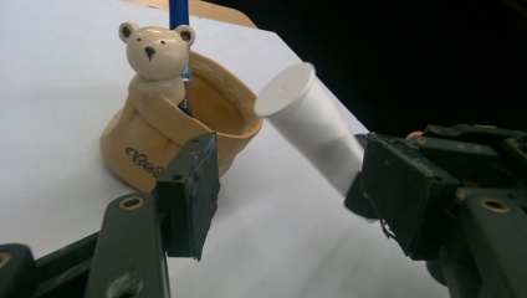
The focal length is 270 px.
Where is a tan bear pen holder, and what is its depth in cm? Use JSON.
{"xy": [151, 128], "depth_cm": 14.3}
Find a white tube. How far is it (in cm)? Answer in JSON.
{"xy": [295, 104], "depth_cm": 9.4}
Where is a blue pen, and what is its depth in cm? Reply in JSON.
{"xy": [174, 14], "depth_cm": 15.4}
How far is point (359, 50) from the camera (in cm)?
105.1
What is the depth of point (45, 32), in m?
0.224
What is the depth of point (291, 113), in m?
0.096
